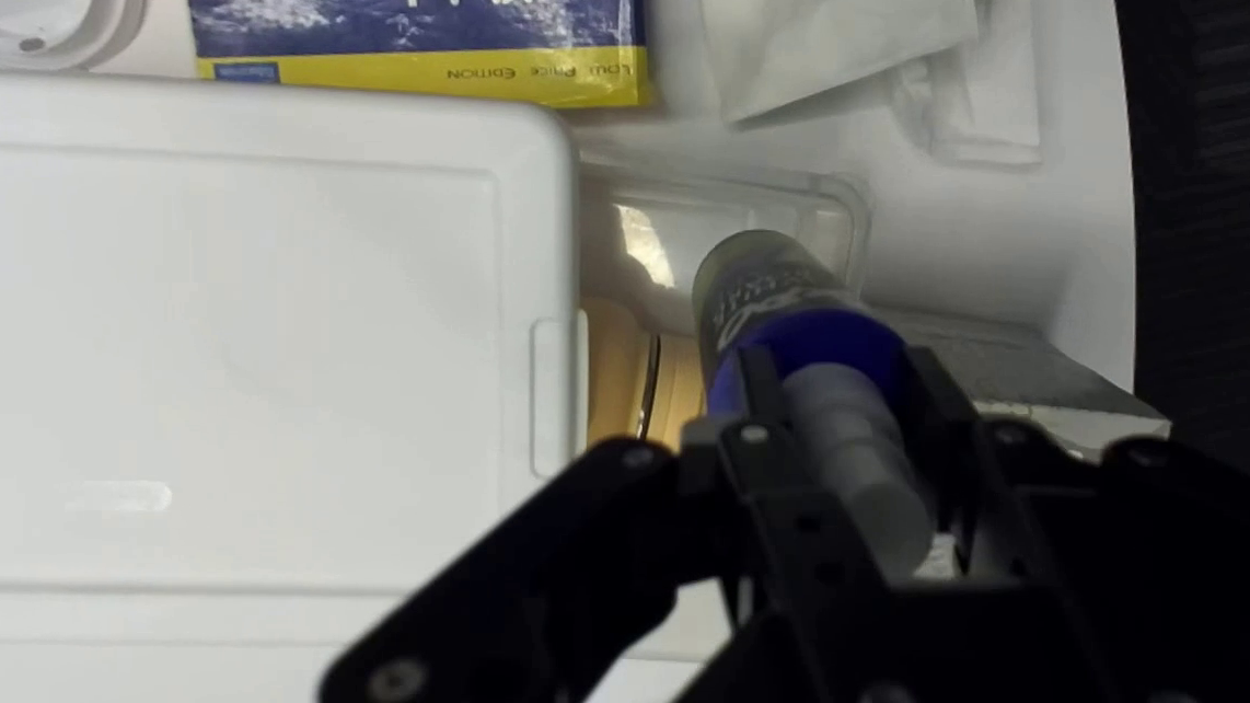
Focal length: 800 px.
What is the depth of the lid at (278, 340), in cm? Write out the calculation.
Physical size ≈ 18.6 cm
Edge pixels: (278, 88), (278, 592)
Size in the image = 592 - 88 = 504 px
Depth = focal length · physical size / size in the image = 800 · 18.6 / 504 = 29.5 cm
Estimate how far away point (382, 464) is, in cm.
29.5
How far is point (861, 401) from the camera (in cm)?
15.5
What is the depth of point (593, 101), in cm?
33.7
